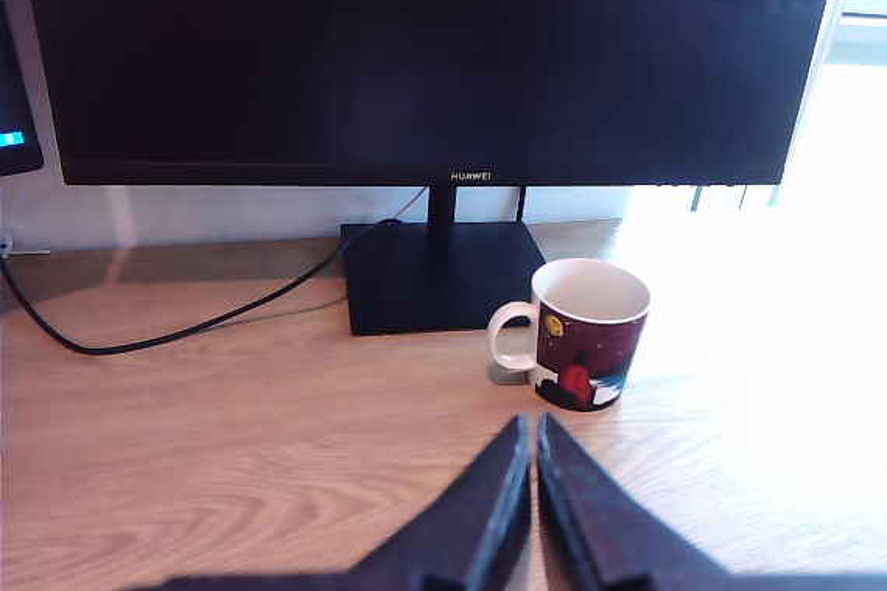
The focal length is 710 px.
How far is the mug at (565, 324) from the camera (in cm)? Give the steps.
Actual span: about 10.1 cm
Opposite edges: (542, 395), (587, 259)
Span in pixels = sqrt((587 - 542)^2 + (395 - 259)^2) = 143 px
Distance from the camera = focal length * actual span / span in pixels = 710 * 10.1 / 143 = 50.1 cm
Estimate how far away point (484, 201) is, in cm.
71.0
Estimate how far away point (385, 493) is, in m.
0.400
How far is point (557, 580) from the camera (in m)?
0.102
